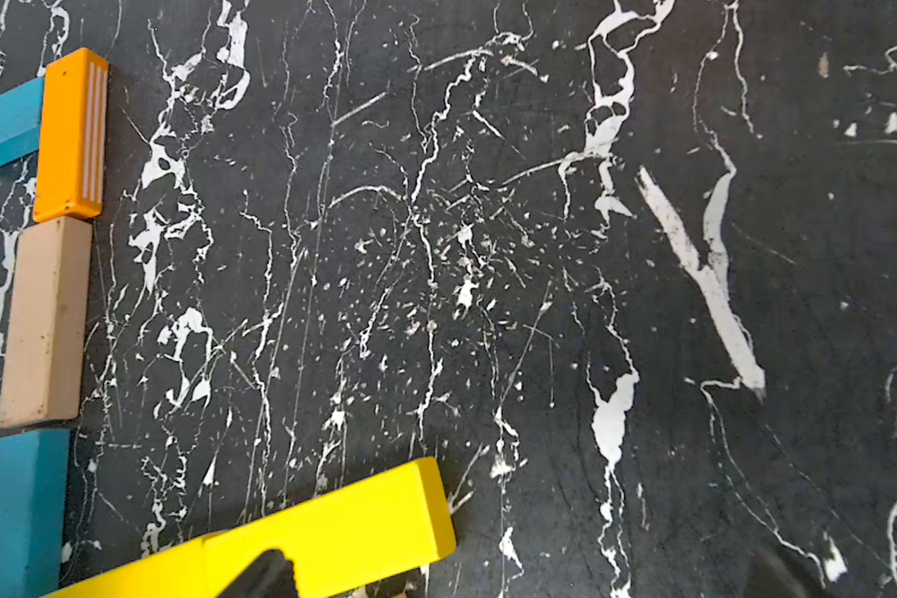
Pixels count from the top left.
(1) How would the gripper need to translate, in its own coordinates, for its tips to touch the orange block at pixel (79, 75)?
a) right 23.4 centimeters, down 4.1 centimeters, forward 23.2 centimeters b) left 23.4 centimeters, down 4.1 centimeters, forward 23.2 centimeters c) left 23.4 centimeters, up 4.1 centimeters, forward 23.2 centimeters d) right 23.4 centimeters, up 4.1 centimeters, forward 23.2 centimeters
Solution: c
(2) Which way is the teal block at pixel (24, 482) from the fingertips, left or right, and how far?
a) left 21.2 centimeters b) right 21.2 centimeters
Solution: a
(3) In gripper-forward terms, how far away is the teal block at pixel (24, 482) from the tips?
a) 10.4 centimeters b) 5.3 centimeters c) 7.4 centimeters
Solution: a
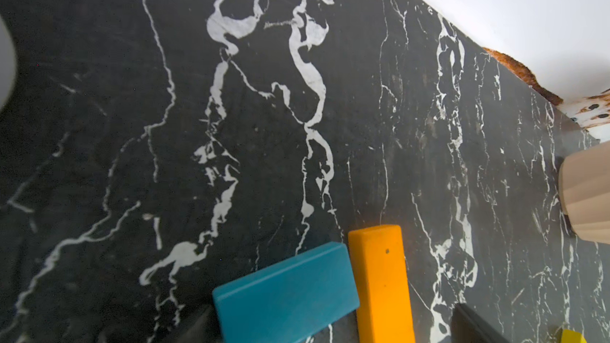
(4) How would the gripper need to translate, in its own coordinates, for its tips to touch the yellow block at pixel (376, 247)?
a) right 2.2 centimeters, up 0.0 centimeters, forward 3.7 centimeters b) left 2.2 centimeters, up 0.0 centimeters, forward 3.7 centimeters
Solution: a
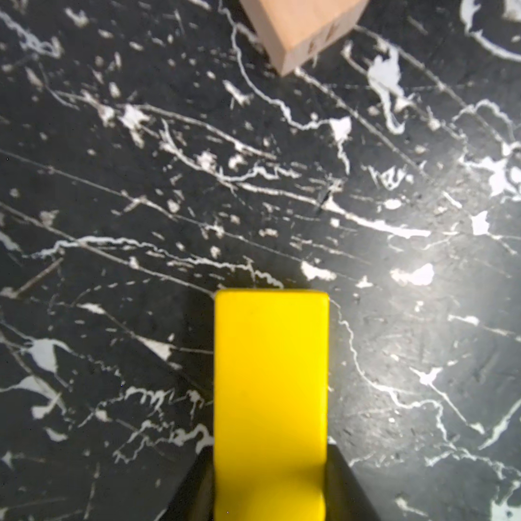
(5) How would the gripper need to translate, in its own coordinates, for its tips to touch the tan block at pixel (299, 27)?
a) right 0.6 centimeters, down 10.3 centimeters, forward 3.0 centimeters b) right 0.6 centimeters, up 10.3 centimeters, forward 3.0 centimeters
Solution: b
